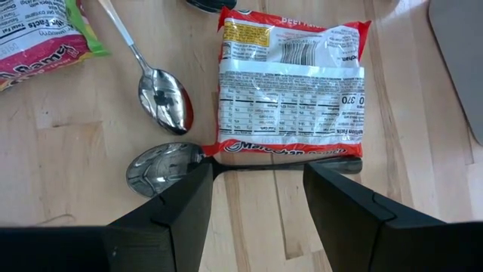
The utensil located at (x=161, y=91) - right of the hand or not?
No
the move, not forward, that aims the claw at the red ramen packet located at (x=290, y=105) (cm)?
2.8 centimeters to the right, 1.0 centimeters up
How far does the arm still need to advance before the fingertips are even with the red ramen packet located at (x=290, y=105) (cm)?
Roughly 9.0 centimeters
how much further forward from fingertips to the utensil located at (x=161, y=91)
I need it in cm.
Roughly 9.2 centimeters
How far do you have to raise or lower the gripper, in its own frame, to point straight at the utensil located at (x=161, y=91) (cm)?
2.1 centimeters up
